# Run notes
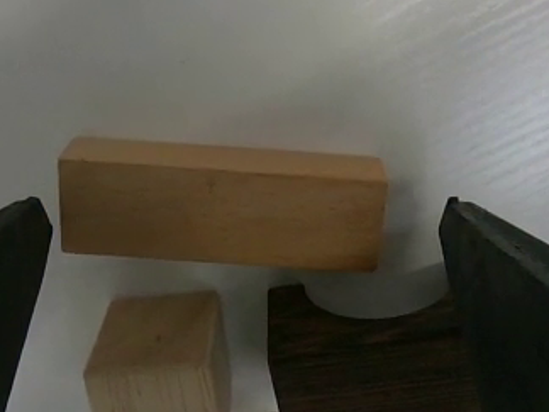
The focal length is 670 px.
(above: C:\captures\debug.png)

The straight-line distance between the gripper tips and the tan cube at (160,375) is 0.04 m.
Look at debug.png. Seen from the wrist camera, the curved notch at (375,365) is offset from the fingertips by 0.03 m right.
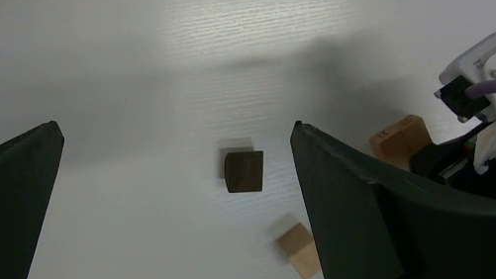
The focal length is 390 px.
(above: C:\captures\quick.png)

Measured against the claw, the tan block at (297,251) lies right.
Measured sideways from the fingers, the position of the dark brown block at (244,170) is 0.05 m right.
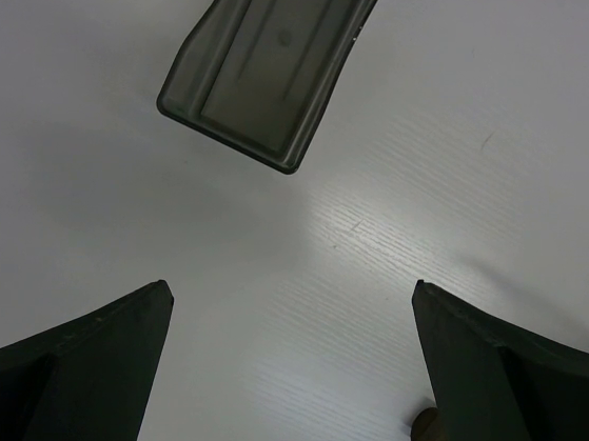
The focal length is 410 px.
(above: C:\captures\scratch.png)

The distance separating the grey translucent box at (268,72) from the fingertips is 0.18 m.
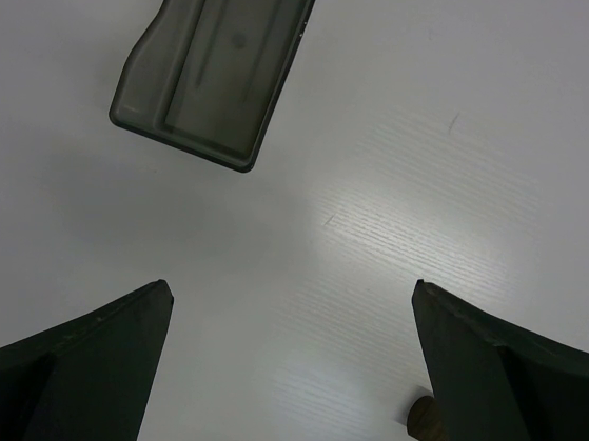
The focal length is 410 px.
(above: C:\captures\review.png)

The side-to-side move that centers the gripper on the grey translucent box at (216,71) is 0.05 m left.
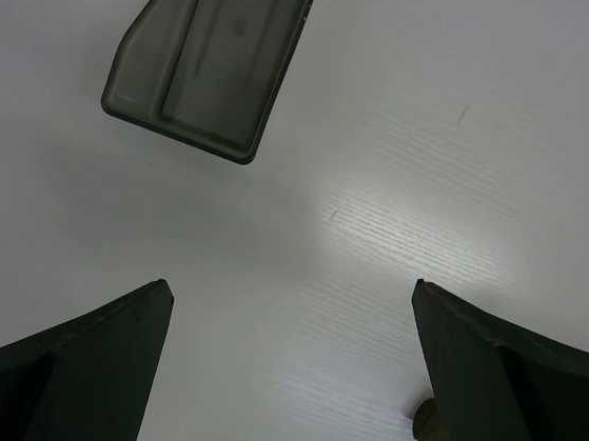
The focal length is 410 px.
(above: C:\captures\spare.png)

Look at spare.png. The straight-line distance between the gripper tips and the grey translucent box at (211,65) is 0.18 m.
